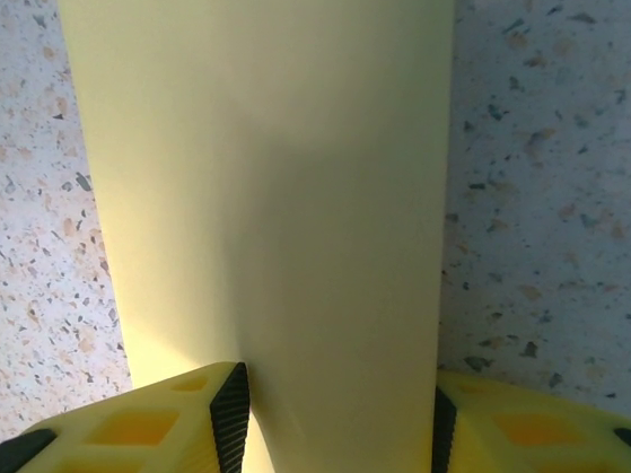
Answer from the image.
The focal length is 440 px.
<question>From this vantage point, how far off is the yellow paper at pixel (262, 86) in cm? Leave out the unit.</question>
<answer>8</answer>
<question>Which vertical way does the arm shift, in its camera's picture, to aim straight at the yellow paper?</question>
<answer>up</answer>
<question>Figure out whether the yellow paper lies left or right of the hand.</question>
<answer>left</answer>
